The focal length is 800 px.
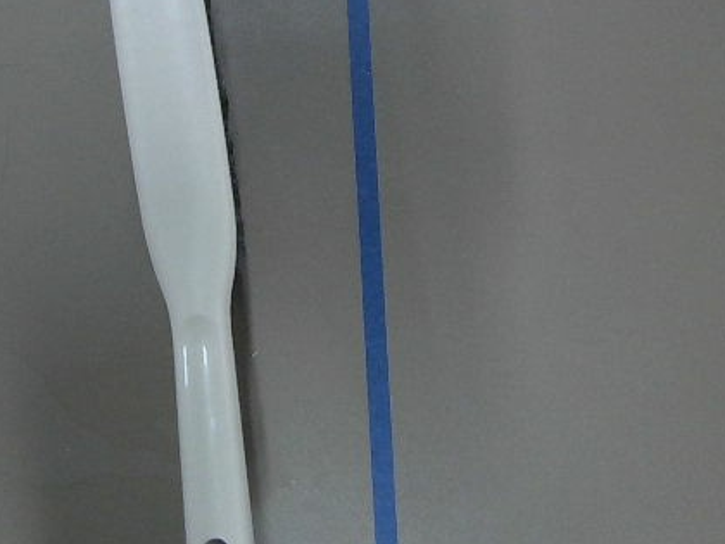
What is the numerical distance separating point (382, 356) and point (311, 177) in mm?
89

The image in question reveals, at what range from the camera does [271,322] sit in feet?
1.208

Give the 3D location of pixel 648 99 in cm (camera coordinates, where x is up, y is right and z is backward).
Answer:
(8.0, 13.1, -37.5)

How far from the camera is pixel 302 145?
0.368m

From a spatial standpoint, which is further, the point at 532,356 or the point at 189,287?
the point at 532,356

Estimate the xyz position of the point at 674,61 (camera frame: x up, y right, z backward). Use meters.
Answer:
(0.098, 0.143, -0.375)

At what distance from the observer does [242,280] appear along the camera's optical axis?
1.204 ft

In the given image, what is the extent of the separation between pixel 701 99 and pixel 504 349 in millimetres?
147

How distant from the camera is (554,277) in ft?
1.229

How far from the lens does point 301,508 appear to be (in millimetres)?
371

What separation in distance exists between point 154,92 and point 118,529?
0.655 feet

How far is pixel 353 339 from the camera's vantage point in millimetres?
370

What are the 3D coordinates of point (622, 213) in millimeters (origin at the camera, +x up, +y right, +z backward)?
(27, 118, -376)

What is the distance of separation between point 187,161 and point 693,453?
25.9cm

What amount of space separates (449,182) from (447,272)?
41 millimetres

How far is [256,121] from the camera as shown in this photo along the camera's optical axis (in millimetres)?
366

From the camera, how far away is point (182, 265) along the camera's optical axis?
0.308 meters

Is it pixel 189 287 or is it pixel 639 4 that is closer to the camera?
pixel 189 287

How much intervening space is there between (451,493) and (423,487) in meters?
0.013

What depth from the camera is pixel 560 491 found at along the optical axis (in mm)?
376

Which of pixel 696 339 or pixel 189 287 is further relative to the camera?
pixel 696 339
